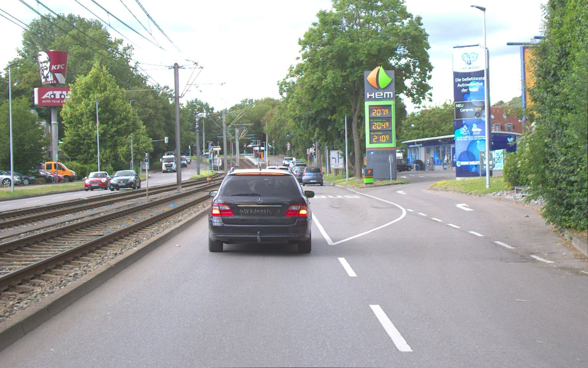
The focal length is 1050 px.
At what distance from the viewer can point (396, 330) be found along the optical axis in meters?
9.81

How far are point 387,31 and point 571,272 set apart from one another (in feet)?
197

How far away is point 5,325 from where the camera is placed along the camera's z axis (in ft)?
30.4

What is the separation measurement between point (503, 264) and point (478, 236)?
19.9 ft

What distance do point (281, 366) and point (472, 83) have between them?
5285cm

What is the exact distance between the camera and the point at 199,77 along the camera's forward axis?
6038 centimetres

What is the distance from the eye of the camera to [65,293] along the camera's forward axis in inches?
448

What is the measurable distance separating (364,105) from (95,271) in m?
63.5

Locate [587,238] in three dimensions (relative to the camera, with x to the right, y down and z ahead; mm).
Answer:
(5503, 1073, 19567)

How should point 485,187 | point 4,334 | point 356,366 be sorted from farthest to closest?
point 485,187 > point 4,334 > point 356,366

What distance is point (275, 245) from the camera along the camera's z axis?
17.1m

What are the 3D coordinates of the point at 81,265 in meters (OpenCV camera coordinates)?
(-3.07, 1.23, 15.29)

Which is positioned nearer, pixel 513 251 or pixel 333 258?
pixel 333 258

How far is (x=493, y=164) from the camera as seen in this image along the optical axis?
5609 centimetres

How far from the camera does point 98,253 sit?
1730 cm

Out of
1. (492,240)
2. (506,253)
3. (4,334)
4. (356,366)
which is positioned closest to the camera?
(356,366)

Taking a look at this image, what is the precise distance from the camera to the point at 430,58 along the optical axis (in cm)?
7491

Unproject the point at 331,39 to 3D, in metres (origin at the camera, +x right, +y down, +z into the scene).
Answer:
(2.75, -9.80, 73.41)

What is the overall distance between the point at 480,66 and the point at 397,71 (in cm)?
1339

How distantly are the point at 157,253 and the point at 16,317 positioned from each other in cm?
806

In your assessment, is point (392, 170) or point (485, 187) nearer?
point (485, 187)

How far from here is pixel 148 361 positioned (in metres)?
8.22
